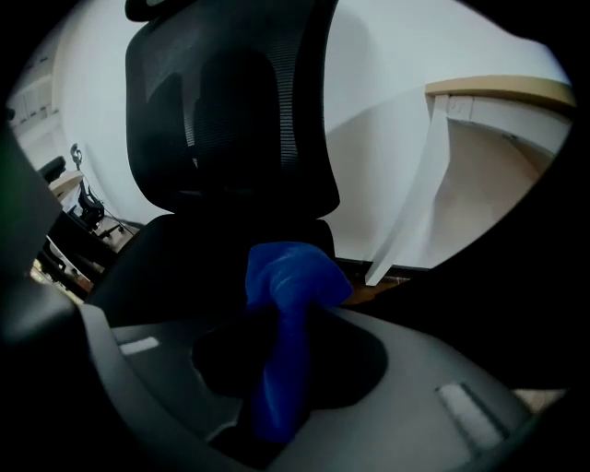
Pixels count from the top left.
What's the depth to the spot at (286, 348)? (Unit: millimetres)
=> ~84 mm
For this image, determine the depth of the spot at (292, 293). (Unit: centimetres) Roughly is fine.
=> ~9 cm
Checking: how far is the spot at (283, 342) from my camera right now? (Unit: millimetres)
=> ~86 mm
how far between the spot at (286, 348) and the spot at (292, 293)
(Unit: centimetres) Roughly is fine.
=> ~4 cm
